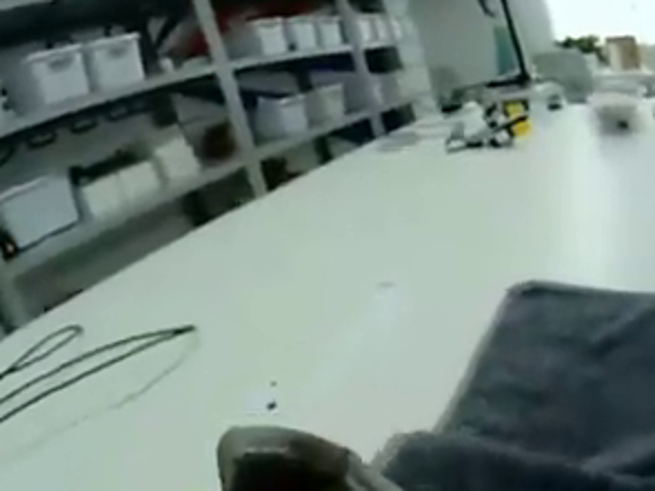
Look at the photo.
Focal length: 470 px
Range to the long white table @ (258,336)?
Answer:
Approximately 50.9 centimeters
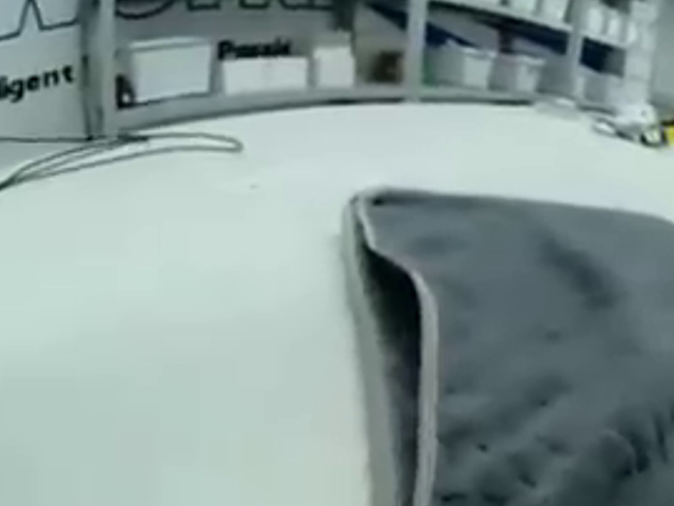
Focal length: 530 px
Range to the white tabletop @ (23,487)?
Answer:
Approximately 15.4 centimeters
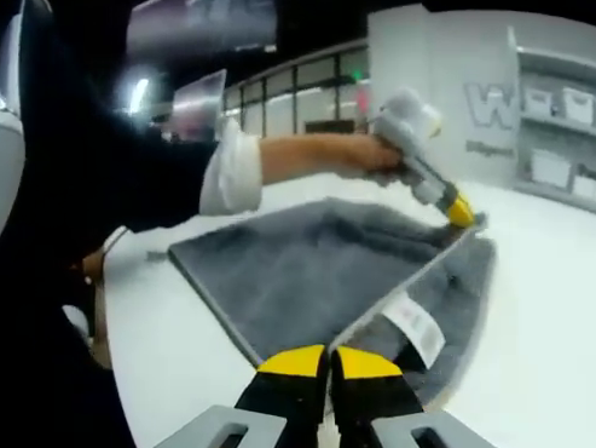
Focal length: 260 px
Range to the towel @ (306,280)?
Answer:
Approximately 24.7 centimeters
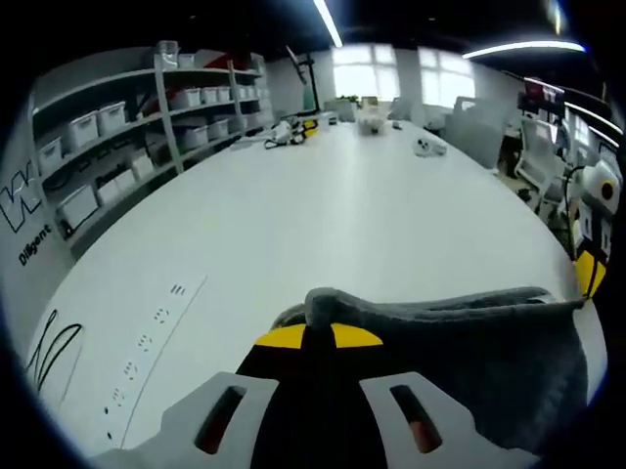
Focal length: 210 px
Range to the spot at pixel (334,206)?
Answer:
Approximately 33.4 centimeters
